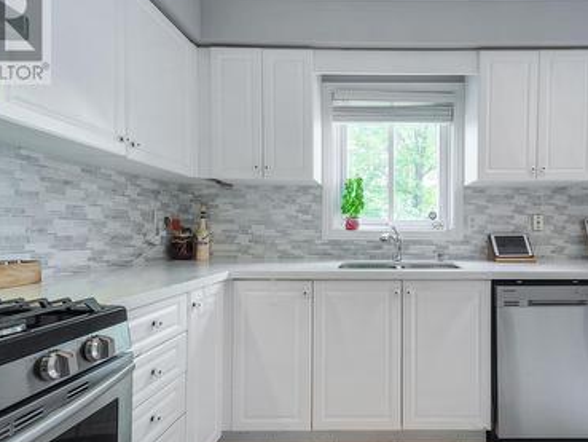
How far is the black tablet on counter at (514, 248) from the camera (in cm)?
285.7
